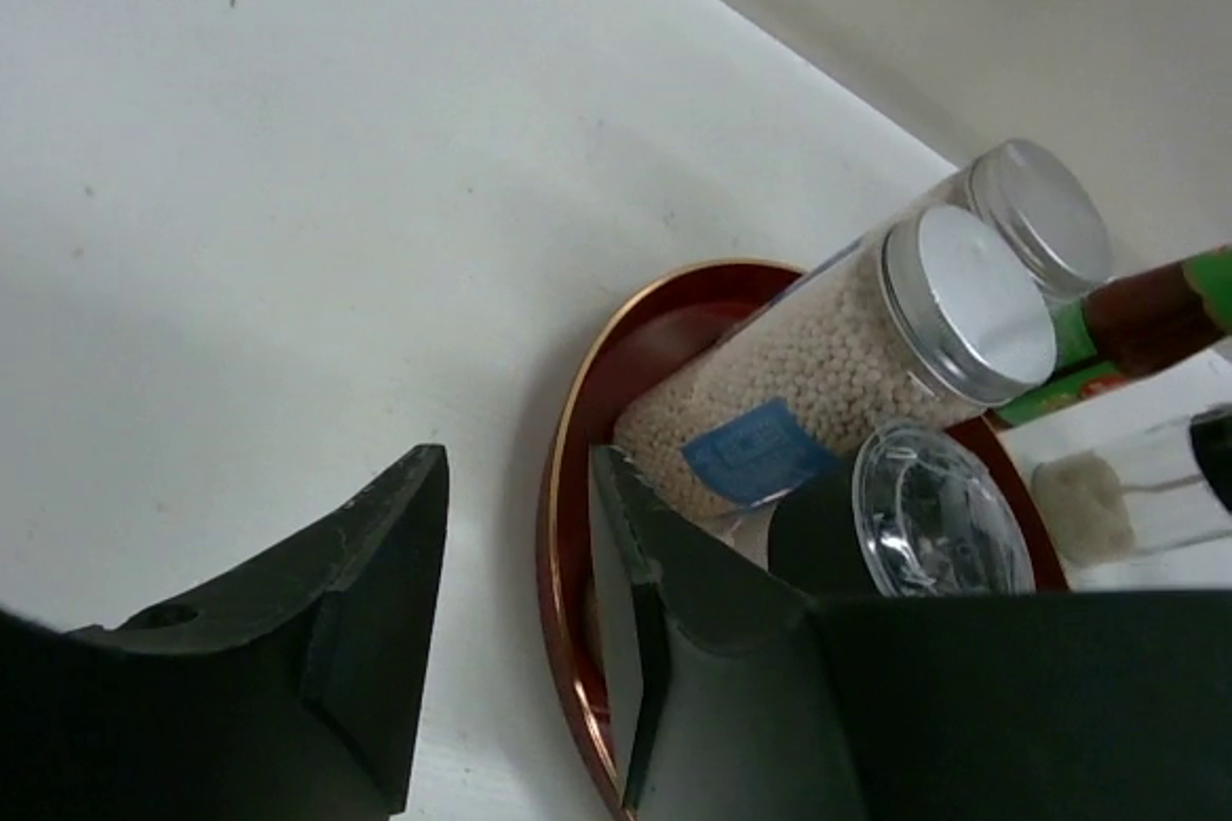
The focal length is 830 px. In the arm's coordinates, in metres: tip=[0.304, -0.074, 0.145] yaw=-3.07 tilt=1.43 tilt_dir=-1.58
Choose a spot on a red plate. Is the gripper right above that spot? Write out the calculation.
Red plate: pixel (690, 307)
Spot straight below the gripper: (303, 620)
Error right in the picture ≈ 0.154 m
Error up in the picture ≈ 0.158 m
Picture right, in the arm's axes = (cos(yaw), sin(yaw)) = (cos(-3.07), sin(-3.07)) = (-0.997, -0.072)
Picture up, in the arm's axes = (-sin(yaw), cos(yaw)) = (0.072, -0.997)
Move = error right × picture right + error up × picture up = 0.154 × (-0.997, -0.072) + 0.158 × (0.072, -0.997) = (-0.142, -0.169) m
Goal = tip + move = (0.304, -0.074) + (-0.142, -0.169) = (0.162, -0.243) m
Length of the move = √((-0.142)² + (-0.169)²) = 0.221 m
Lined up (within 0.02 m)? 0.221 ≥ 0.02, so no
